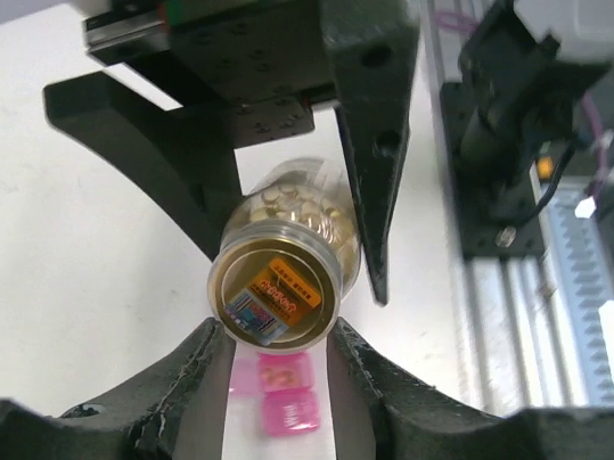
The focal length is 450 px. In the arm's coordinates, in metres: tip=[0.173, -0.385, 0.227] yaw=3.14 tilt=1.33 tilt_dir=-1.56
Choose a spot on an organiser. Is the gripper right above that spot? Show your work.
Organiser: pixel (288, 409)
Where the gripper would land: (279, 328)
Gap right in the image ≈ -0.008 m (measured in the arm's xy plane; from this camera angle, the point appears right of the landing spot)
Gap up in the image ≈ 0.003 m
Image right, in the arm's axes = (cos(yaw), sin(yaw)) = (cos(3.14), sin(3.14)) = (-1.000, 0.002)
Image up, in the arm's axes = (-sin(yaw), cos(yaw)) = (-0.002, -1.000)
Move = gap right × image right + gap up × image up = -0.008 × (-1.000, 0.002) + 0.003 × (-0.002, -1.000) = (0.008, -0.003) m
Goal = tip + move = (0.173, -0.385) + (0.008, -0.003) = (0.181, -0.388) m
Length of the move = √(0.008² + (-0.003)²) = 0.009 m
Lined up (within 0.02 m)? 0.009 < 0.02, so yes
